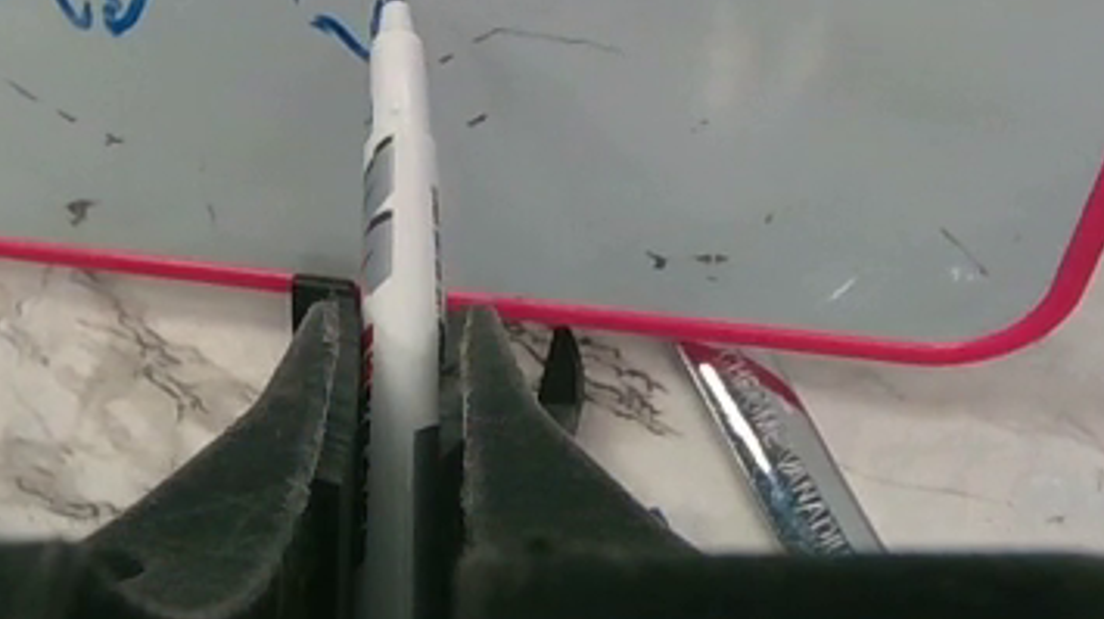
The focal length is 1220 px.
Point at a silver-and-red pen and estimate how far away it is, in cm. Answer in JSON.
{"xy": [772, 449], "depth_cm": 25.2}
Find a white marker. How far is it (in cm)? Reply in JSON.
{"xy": [399, 153], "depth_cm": 15.7}
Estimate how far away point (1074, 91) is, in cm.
18.9
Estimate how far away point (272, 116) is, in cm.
22.7
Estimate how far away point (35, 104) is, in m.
0.237
